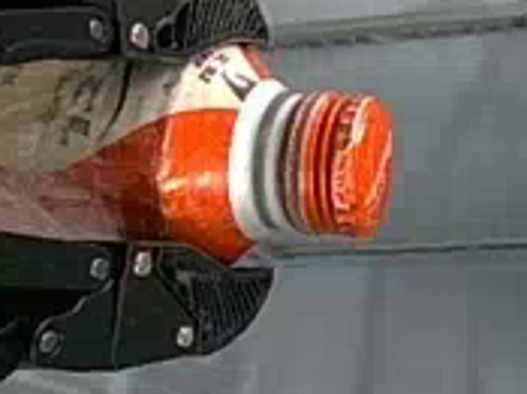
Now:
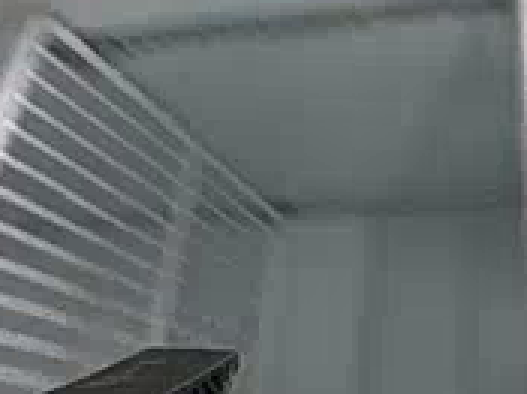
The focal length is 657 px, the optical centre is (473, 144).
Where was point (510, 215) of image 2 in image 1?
[526, 268]
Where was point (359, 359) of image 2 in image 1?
out of view
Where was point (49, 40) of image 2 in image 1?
hidden
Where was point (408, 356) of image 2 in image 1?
out of view
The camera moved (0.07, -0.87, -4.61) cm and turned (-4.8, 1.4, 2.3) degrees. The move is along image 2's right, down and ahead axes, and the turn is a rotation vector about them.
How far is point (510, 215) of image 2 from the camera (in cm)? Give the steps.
In image 1: (526, 268)
Lens distortion: small
Corrected for the turn = (526, 268) rotated by (4.8, -1.4, -2.3) degrees = (513, 210)
Disparity in y = 210 - 215 = -5 px, too small to triangulate
Depth ≈ 64.2 cm
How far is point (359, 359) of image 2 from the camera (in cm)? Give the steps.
In image 1: out of view, so can't triangulate
Depth ≈ 60.5 cm
